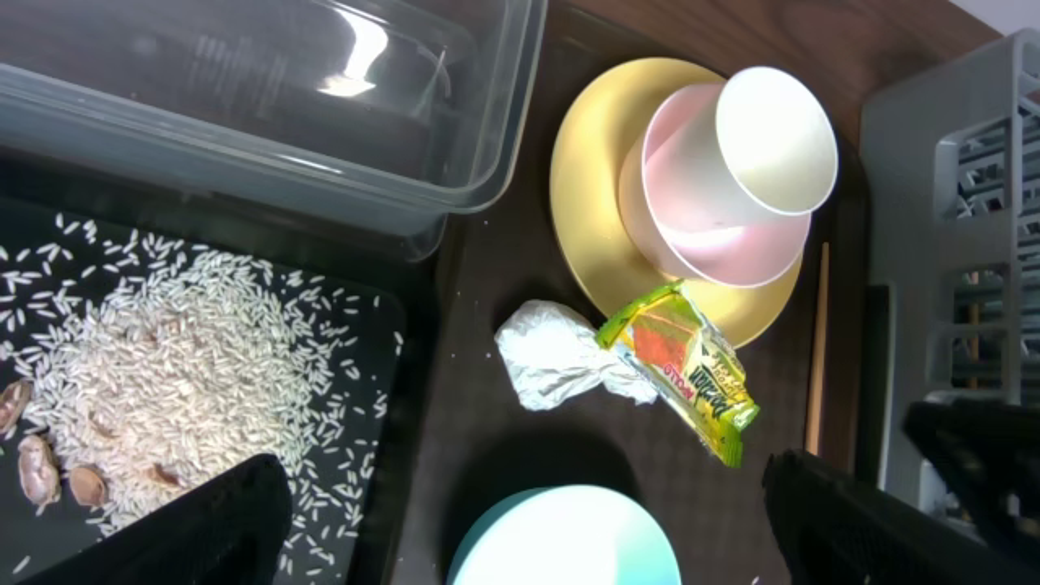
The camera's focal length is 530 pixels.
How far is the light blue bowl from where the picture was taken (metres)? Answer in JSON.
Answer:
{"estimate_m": 0.274}
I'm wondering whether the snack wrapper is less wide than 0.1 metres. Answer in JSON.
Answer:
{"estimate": true}
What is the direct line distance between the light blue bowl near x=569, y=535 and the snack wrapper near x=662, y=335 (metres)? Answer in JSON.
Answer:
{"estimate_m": 0.115}
